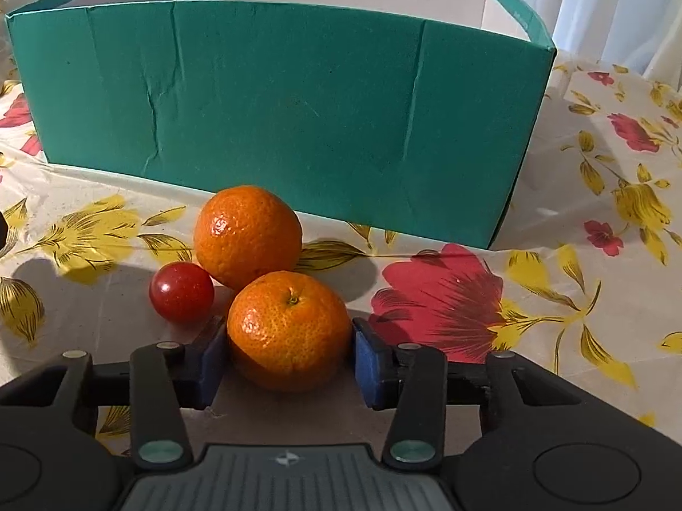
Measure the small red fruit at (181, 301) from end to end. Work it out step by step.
True span ≈ 2.5 cm
Edge pixels: (181, 262), (181, 323)
Span in the image = 323 − 262 = 61 px
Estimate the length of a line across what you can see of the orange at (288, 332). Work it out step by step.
True span ≈ 4.0 cm
Edge pixels: (283, 390), (294, 272)
Span in the image = √((294 − 283)² + (390 − 272)²) = 119 px
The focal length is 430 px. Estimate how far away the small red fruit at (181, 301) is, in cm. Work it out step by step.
Distance = focal length × true span / span in the image = 430 × 2.5 / 61 = 17.6 cm
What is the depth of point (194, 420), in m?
0.142
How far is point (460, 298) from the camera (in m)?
0.181
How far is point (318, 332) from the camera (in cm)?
13.0
